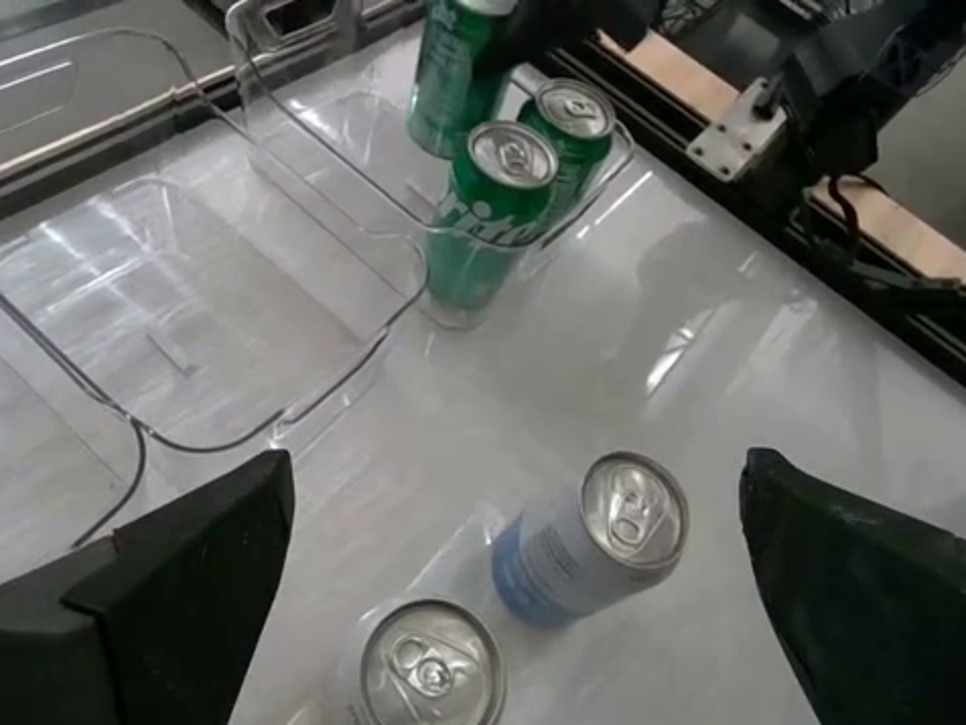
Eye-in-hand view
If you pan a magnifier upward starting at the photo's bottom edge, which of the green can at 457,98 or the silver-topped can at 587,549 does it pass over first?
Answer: the silver-topped can
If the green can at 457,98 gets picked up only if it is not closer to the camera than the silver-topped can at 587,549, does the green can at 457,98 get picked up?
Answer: yes
